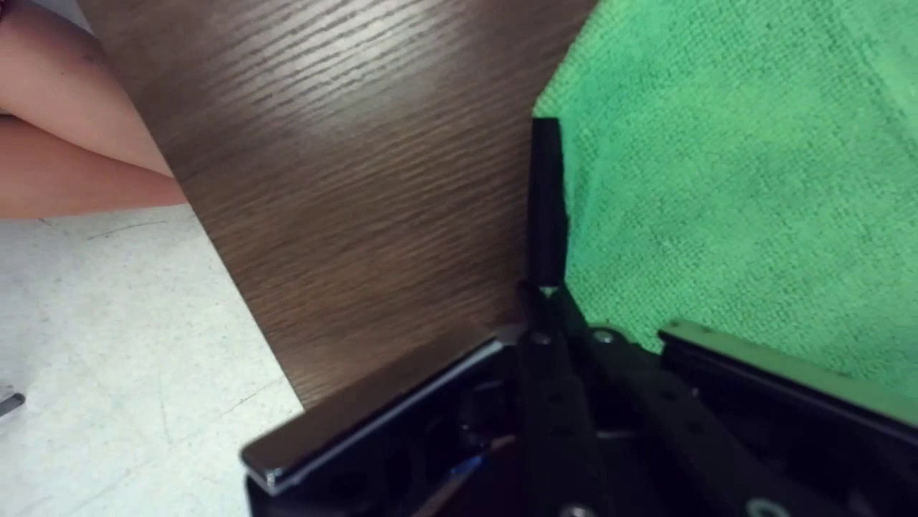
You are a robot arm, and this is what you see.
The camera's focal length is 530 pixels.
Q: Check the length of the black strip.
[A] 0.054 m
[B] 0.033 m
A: [A]
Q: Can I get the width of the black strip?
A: 0.011 m
